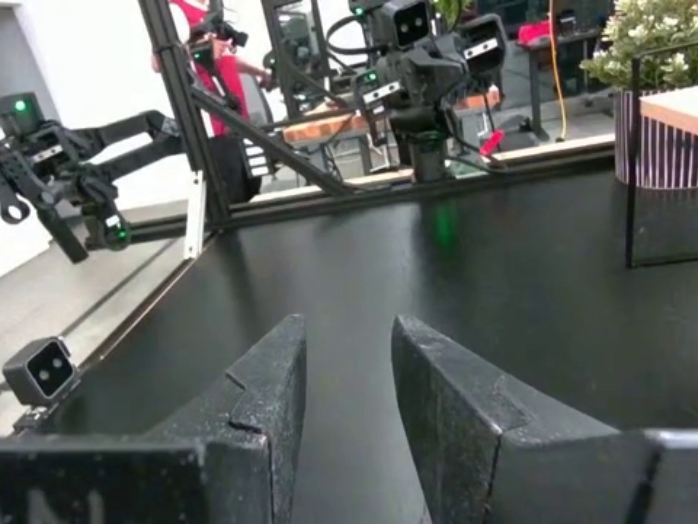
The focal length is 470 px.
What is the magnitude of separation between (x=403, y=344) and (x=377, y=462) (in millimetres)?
218

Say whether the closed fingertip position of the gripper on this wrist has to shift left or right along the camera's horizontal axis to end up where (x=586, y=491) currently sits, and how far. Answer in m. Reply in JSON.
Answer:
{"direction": "right", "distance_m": 0.019}

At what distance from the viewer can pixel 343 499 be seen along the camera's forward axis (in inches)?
10.49

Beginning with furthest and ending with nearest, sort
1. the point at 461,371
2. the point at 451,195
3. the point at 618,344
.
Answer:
the point at 451,195, the point at 618,344, the point at 461,371

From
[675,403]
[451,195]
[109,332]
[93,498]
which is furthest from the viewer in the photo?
[451,195]

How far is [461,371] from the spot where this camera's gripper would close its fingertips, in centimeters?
3.5

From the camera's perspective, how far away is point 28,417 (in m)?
0.381

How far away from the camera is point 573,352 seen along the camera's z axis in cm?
34.4

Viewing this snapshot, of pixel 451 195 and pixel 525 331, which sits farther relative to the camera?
pixel 451 195

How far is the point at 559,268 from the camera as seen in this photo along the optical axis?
454mm

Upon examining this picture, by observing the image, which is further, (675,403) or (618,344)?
(618,344)

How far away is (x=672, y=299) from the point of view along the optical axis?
38.1cm

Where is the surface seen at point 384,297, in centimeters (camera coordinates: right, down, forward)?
(3.4, 3.5, 46.8)

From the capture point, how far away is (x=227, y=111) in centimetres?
73.0

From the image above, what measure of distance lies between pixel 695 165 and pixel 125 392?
25.54 inches

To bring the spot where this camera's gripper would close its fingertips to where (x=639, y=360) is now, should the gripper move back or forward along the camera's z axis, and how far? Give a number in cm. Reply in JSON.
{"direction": "forward", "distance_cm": 21.7}

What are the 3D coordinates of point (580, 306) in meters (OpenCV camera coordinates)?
(0.186, 0.036, 0.394)

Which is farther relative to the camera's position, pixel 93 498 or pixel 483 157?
pixel 483 157

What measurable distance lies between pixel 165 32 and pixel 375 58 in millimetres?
340

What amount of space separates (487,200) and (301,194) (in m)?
0.304

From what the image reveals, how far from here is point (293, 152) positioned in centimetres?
75.5

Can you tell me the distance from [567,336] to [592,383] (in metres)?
0.053

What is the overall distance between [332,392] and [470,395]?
0.296 metres

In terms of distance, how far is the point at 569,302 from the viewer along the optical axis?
402mm

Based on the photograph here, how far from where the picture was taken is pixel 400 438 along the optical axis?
29.9cm

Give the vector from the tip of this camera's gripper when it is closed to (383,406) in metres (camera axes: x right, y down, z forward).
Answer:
(0.020, 0.081, 0.221)

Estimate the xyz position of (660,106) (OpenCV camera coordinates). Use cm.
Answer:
(23.7, -11.8, 37.6)
